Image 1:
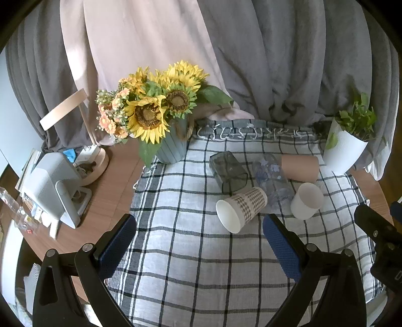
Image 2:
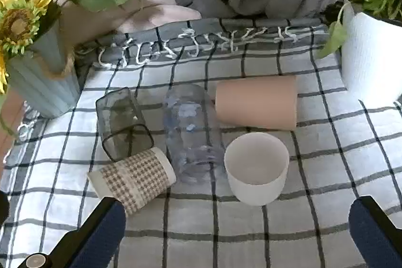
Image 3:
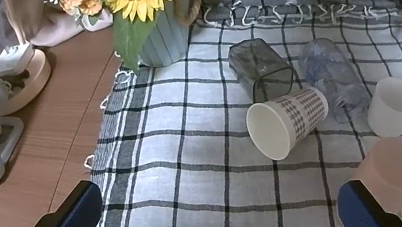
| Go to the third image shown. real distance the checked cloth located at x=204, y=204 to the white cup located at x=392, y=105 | 0.256 metres |
